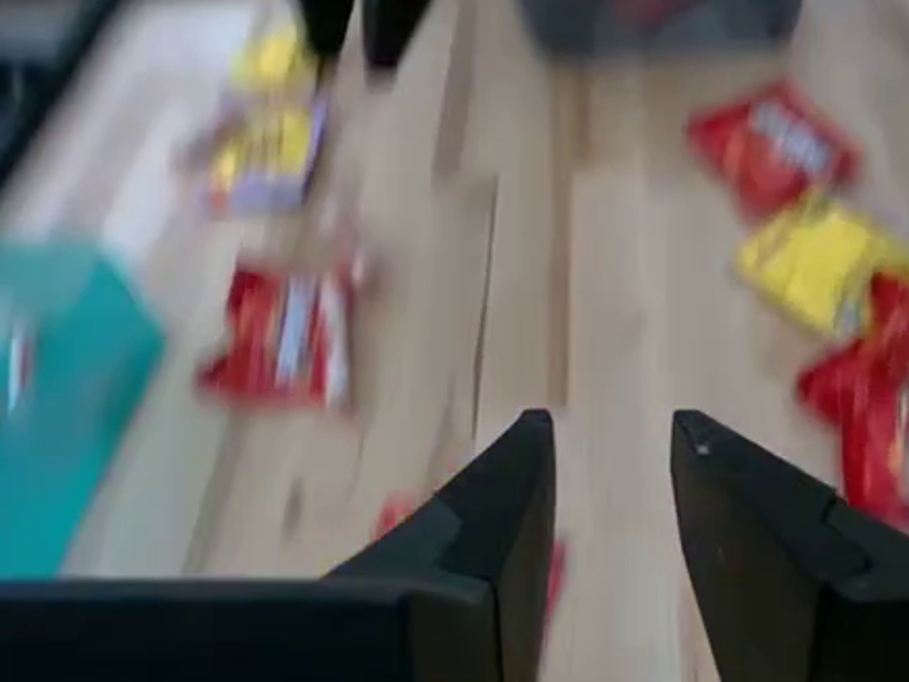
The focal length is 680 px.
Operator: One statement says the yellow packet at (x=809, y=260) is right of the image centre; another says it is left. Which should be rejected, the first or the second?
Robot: the second
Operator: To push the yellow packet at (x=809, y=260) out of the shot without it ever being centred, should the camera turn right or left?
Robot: left
